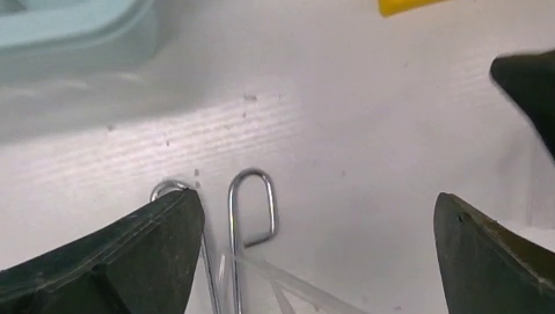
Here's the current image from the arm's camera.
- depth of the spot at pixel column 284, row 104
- Approximately 34cm.
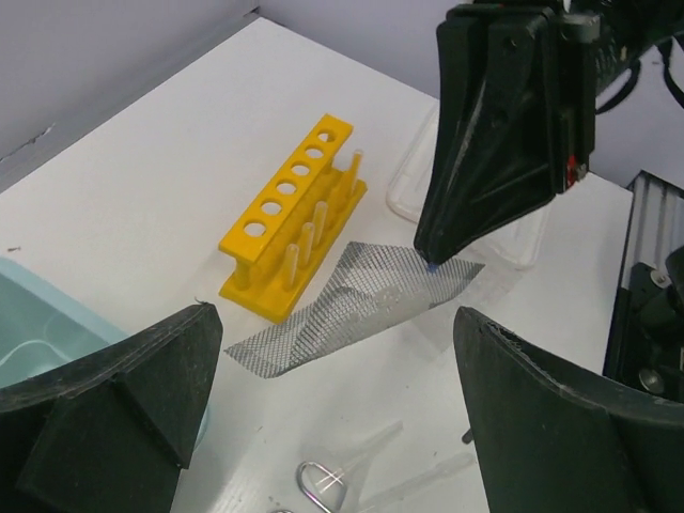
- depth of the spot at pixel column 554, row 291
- Approximately 58cm.
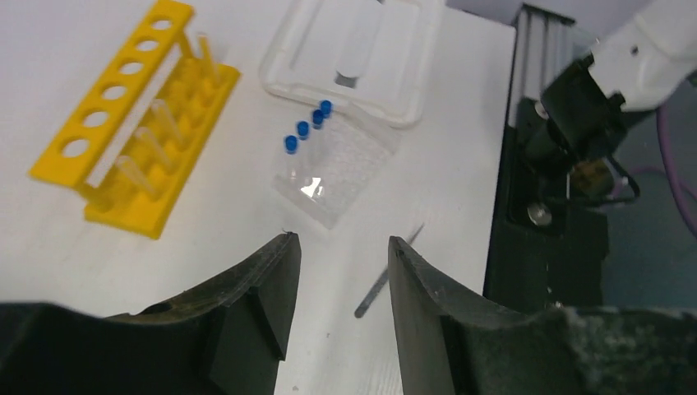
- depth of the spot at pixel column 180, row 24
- Approximately 37cm.
